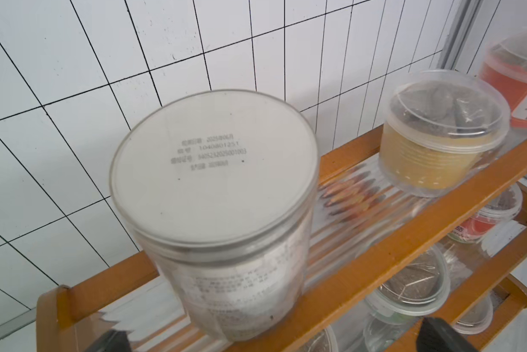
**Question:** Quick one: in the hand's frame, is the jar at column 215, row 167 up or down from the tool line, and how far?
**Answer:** up by 3.5 cm

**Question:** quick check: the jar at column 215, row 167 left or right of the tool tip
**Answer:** left

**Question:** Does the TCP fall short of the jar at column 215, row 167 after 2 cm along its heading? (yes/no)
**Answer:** yes

